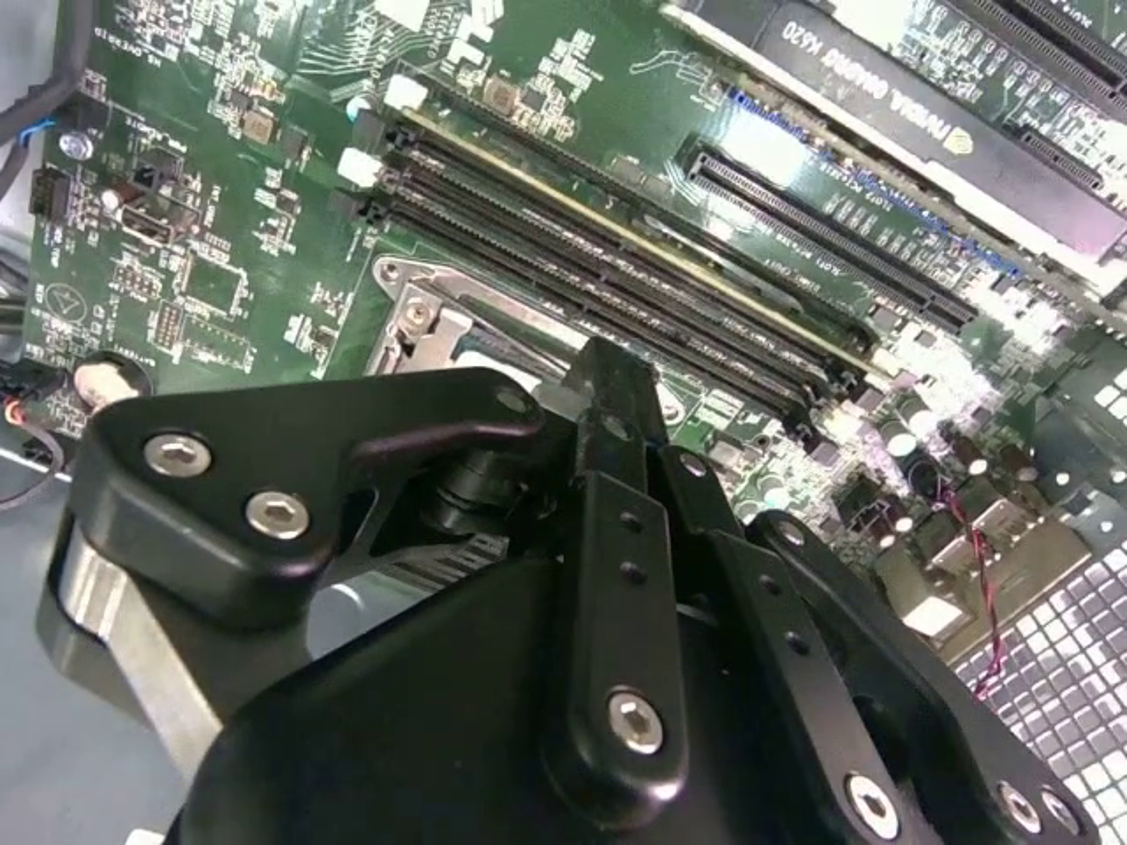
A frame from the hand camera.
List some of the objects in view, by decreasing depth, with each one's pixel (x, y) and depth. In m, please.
- red and black wire: [983, 551], 0.225 m
- green motherboard: [213, 226], 0.197 m

